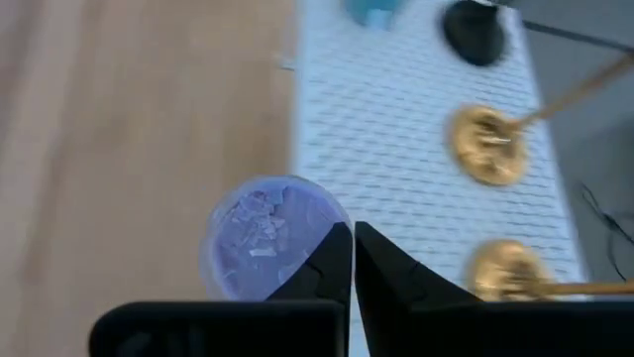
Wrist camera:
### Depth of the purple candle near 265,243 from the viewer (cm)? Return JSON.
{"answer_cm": 11.5}

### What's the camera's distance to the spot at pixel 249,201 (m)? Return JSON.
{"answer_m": 0.118}

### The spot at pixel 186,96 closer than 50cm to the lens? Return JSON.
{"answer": true}

